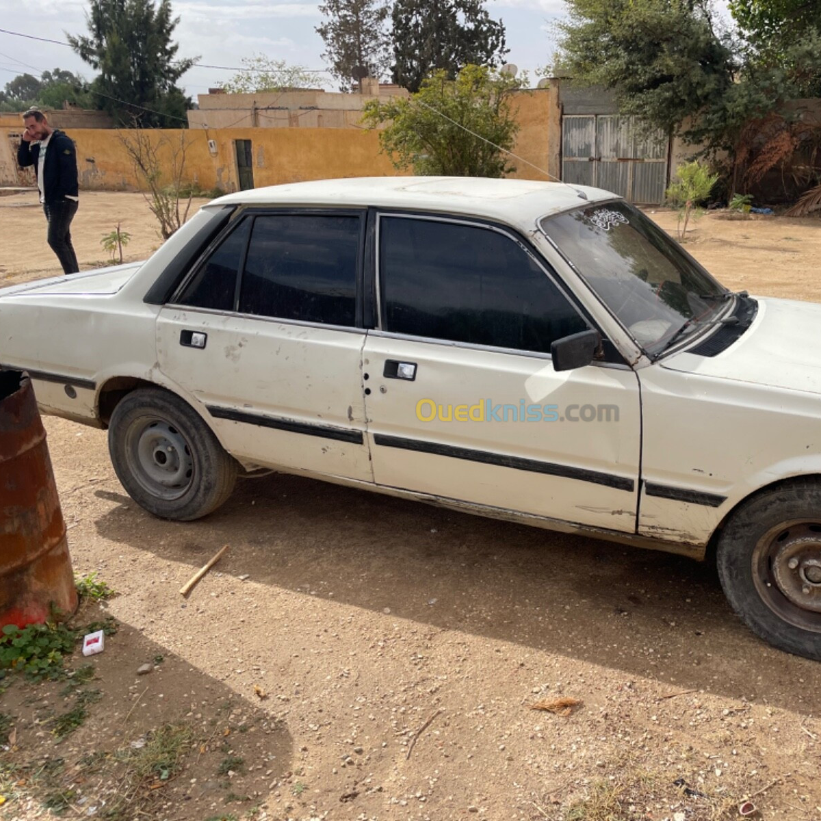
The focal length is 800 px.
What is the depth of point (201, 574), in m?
3.597
